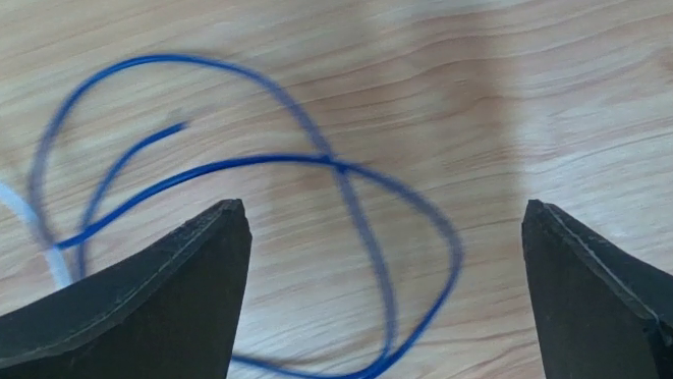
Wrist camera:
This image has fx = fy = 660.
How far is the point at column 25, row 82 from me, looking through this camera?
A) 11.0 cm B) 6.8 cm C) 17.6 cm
C) 17.6 cm
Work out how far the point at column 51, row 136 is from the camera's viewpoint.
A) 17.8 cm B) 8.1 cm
A) 17.8 cm
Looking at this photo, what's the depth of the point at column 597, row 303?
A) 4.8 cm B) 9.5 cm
B) 9.5 cm
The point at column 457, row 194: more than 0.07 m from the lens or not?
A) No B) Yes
B) Yes
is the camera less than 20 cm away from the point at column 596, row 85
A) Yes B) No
A) Yes
